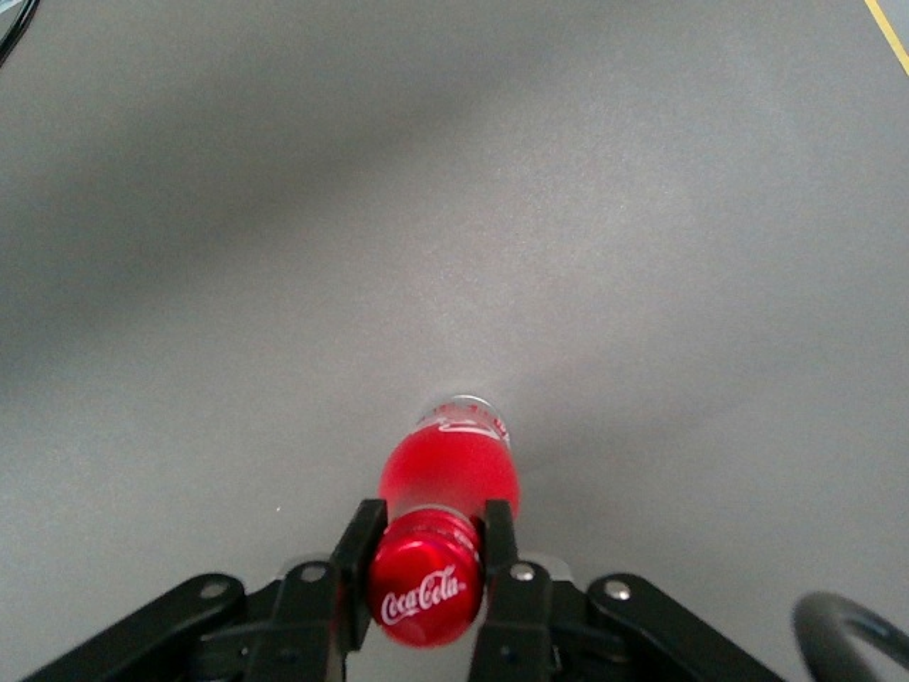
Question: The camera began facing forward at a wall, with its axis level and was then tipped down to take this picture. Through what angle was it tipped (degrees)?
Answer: ~85 degrees

